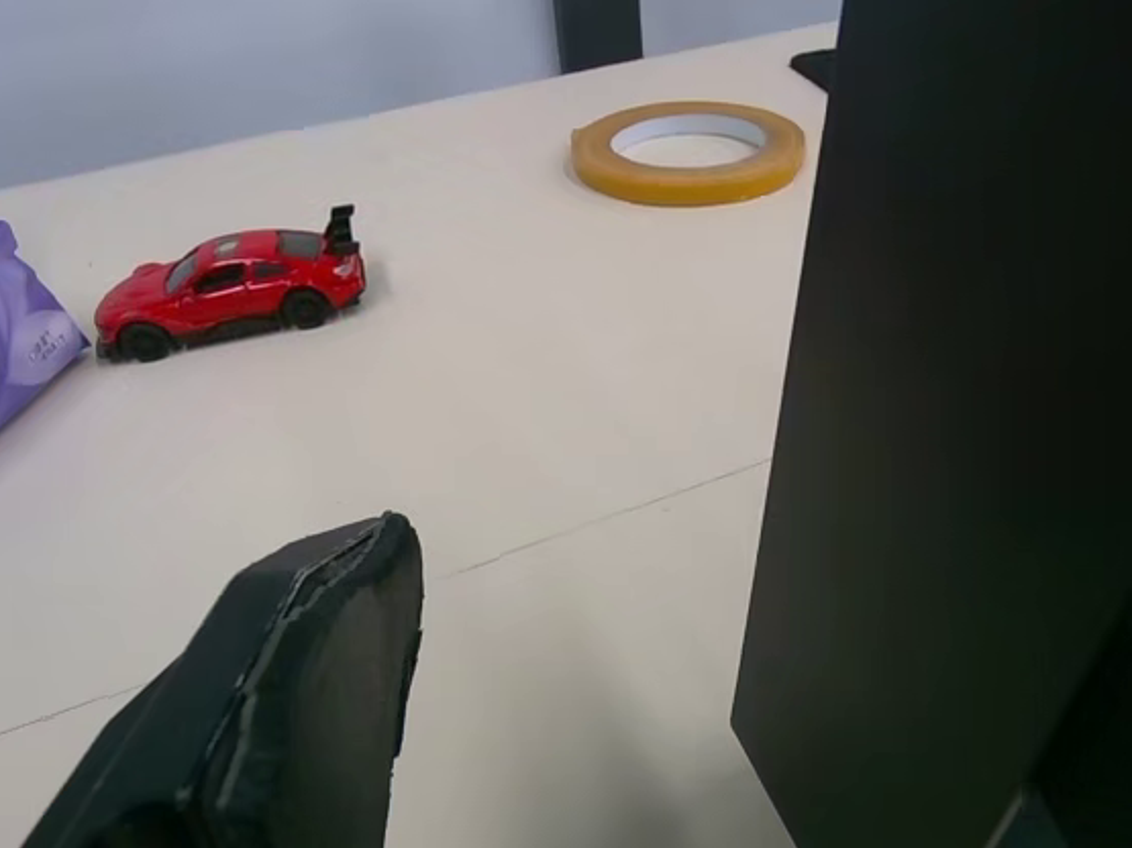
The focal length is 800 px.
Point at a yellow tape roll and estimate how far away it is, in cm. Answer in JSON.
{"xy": [600, 143], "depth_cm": 39.7}
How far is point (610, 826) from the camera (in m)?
0.148
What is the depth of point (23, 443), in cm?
26.2
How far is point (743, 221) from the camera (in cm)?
34.0
